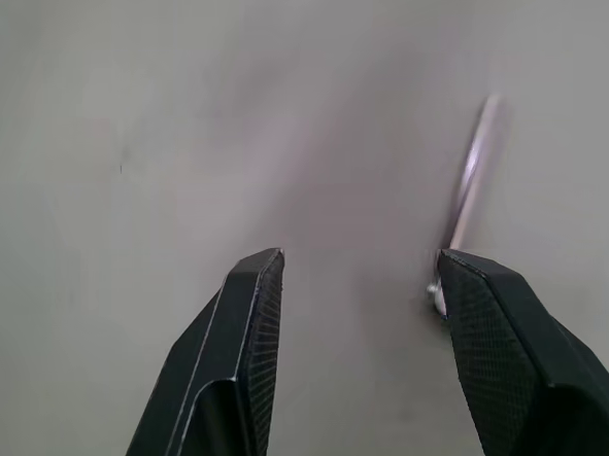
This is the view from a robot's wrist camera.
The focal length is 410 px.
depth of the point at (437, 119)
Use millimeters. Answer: 124
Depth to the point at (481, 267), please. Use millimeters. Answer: 80
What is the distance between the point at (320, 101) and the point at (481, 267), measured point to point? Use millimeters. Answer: 79
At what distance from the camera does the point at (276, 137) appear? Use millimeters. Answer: 134
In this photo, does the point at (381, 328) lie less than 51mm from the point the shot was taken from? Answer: nope
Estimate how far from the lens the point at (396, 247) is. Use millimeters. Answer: 116
